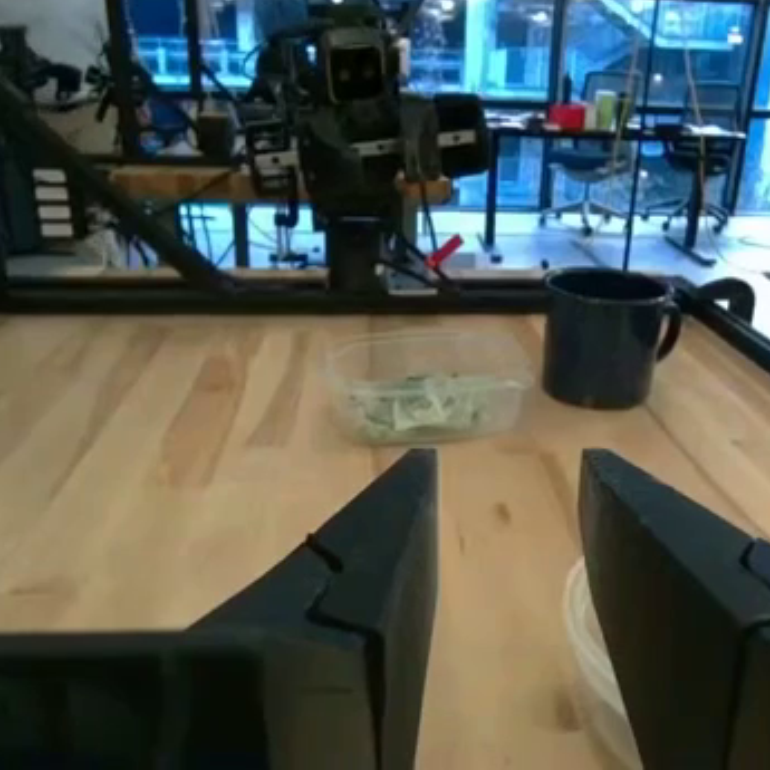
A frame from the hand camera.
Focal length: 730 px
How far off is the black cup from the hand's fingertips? 42.9 cm.
